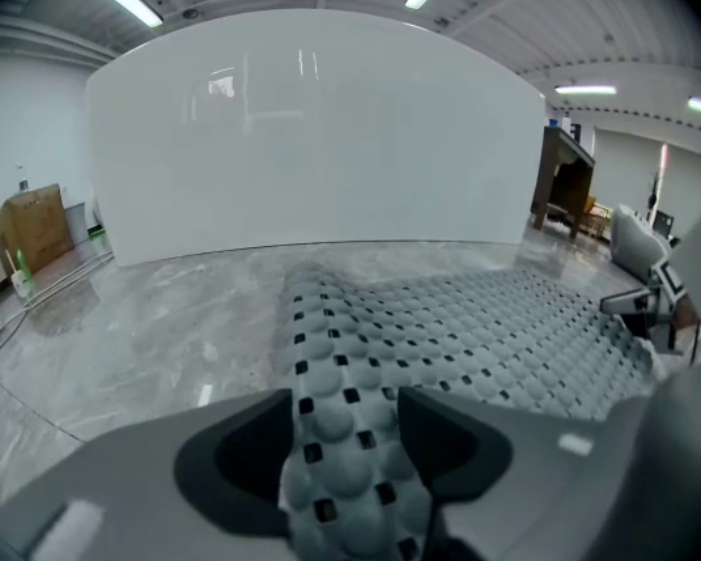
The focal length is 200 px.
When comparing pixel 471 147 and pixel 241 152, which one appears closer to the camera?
pixel 241 152

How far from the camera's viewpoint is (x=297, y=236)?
0.451 m

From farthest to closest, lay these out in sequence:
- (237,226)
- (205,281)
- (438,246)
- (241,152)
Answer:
(438,246)
(237,226)
(241,152)
(205,281)

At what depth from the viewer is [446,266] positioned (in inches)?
14.98

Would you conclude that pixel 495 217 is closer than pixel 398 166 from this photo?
No

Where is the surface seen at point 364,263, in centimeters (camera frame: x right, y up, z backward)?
(2.6, 3.3, -37.4)

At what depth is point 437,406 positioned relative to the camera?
0.063m

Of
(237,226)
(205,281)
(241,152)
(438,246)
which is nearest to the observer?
(205,281)

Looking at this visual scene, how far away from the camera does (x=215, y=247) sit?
16.40 inches

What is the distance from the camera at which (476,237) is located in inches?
21.76

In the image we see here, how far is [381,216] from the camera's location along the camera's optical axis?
1.540ft

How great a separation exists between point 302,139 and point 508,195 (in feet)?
1.998

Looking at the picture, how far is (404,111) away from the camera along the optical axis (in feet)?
1.171

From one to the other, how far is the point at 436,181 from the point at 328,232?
0.979ft

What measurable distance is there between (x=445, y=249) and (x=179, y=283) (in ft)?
1.933

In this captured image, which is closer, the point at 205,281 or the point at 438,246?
the point at 205,281

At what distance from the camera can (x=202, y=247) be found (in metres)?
0.409

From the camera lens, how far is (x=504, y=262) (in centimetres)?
42.3

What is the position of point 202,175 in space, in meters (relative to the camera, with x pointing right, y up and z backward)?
(-0.318, 0.231, -0.338)

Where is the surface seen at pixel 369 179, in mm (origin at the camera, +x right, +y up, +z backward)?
(44, 229, -422)

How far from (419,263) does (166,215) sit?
1.919 ft

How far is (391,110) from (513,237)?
580 mm

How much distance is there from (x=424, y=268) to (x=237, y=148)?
17.77 inches
